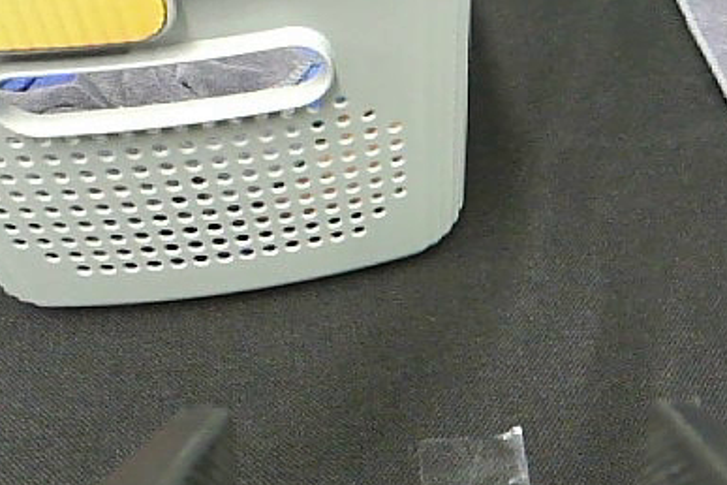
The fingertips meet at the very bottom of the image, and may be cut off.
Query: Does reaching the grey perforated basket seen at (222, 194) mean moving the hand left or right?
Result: left
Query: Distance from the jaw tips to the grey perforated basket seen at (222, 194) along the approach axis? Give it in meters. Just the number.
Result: 0.260
